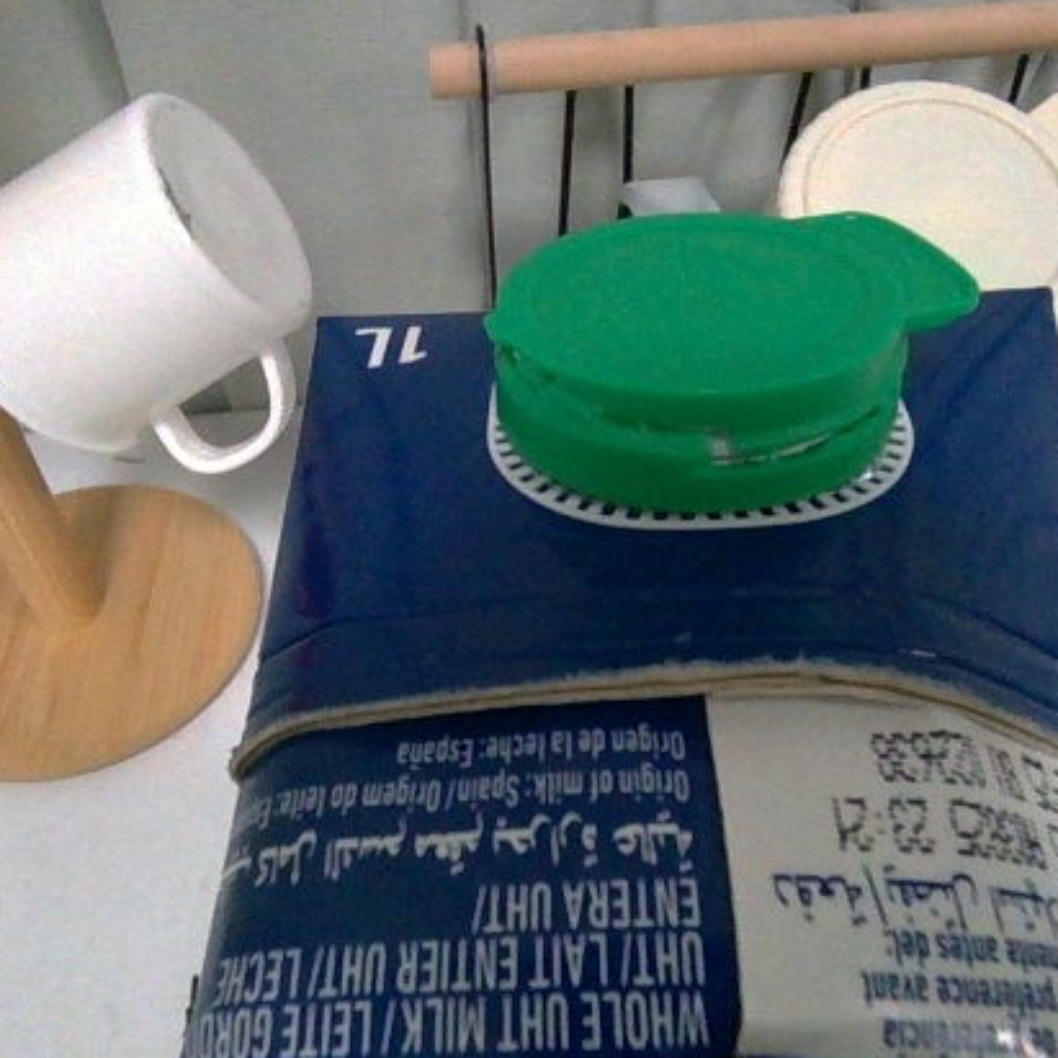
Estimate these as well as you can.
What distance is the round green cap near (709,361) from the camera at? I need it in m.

0.073 metres.

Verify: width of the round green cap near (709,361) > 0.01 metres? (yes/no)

Yes.

